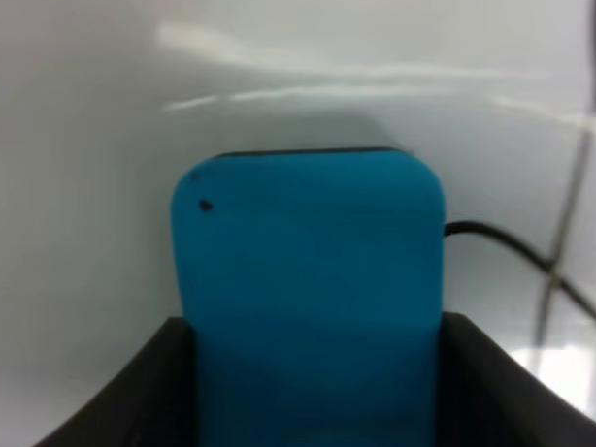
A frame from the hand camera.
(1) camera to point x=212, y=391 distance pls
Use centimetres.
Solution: 12
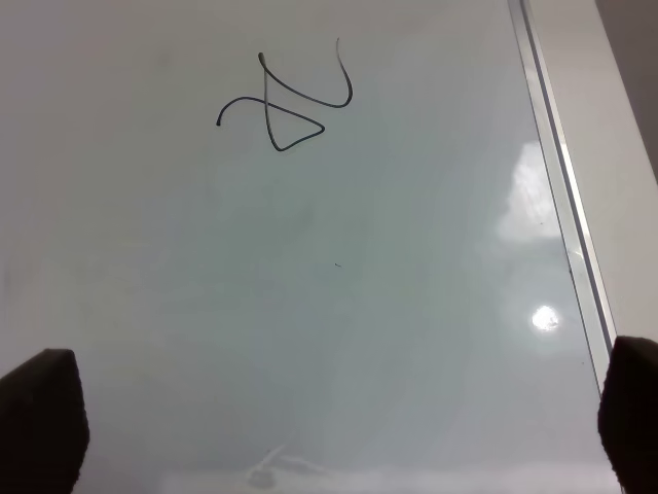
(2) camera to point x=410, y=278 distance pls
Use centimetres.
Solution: 41
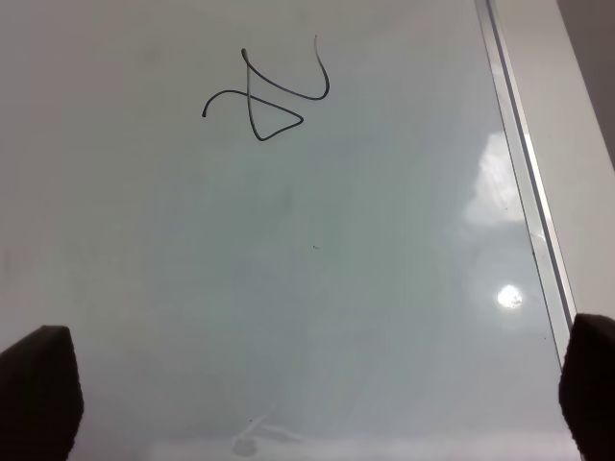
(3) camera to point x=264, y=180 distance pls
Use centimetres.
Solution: 44
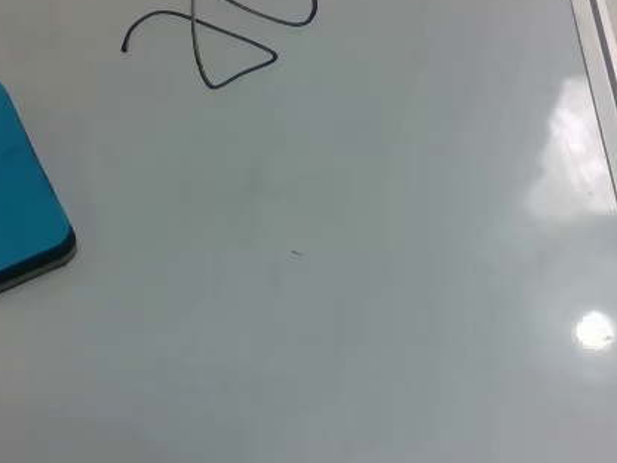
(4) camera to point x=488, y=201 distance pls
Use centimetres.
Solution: 43
